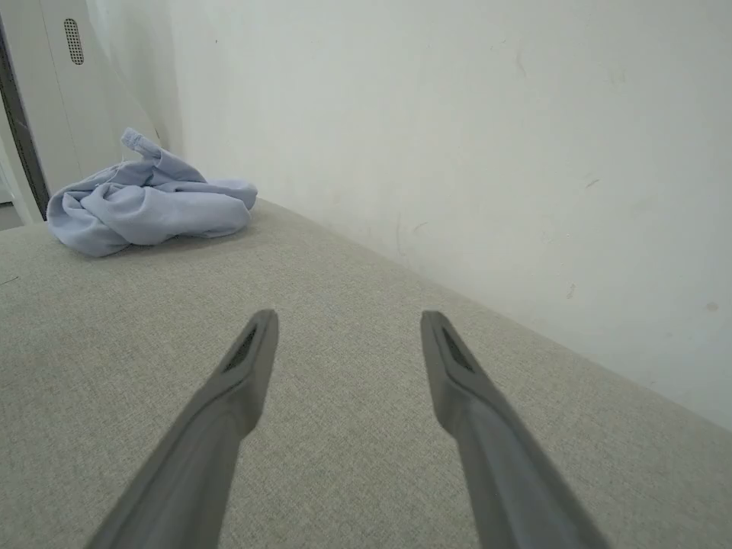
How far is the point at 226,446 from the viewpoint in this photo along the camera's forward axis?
0.073 metres

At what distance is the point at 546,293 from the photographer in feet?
1.620

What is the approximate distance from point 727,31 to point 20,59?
1.105 m

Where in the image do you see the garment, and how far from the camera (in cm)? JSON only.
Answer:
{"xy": [147, 207], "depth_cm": 35.2}

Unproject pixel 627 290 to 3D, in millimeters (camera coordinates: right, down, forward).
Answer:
(295, 18, 431)

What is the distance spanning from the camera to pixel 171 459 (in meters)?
0.063

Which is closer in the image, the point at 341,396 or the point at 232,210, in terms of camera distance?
the point at 341,396

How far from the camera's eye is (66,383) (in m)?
0.219

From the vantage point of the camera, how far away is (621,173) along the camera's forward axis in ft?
1.311

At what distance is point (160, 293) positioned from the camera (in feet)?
1.001

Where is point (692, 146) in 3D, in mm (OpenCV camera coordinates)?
(307, -120, 354)

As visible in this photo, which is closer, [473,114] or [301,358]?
[301,358]

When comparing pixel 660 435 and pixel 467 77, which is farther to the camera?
pixel 467 77

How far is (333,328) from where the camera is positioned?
29.7 centimetres

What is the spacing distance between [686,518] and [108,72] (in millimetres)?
1197

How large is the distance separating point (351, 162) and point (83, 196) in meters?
0.394

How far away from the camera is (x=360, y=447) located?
20.6 cm

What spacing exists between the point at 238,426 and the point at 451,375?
0.155ft
